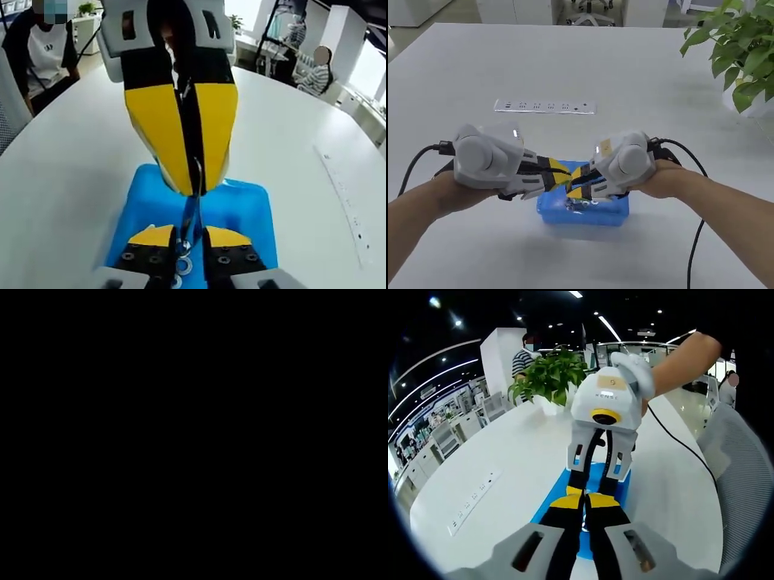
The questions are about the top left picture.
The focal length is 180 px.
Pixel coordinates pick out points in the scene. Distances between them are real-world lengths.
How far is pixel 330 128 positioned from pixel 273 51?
5.616ft

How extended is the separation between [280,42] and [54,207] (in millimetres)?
1977

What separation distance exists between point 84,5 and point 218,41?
388.1cm

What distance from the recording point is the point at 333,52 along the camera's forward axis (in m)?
2.569

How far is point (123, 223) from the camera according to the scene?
0.115 m

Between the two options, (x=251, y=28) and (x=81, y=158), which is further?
(x=251, y=28)

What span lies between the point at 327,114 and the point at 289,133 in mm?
388

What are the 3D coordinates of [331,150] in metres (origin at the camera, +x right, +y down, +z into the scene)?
(0.351, 0.015, 0.367)

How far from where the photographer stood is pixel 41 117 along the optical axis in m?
0.237

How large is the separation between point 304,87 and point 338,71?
2407mm

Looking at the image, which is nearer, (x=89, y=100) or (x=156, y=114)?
(x=156, y=114)

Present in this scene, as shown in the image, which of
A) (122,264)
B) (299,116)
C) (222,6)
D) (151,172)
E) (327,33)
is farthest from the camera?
(327,33)

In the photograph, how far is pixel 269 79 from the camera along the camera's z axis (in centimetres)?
67.0

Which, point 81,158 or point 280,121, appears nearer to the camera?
point 81,158

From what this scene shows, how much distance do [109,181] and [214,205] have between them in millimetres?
120

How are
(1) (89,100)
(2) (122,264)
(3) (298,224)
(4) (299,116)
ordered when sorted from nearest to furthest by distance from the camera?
1. (2) (122,264)
2. (3) (298,224)
3. (1) (89,100)
4. (4) (299,116)

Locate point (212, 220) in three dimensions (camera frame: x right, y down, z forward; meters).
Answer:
(0.021, 0.080, 0.180)

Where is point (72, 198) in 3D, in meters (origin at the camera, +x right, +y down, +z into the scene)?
(-0.132, 0.058, 0.161)

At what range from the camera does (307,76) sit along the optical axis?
1627 mm

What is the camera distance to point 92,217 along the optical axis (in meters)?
0.154

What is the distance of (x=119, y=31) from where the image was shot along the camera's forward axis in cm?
7.4

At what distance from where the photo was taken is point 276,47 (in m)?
1.753

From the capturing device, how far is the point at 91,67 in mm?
2173
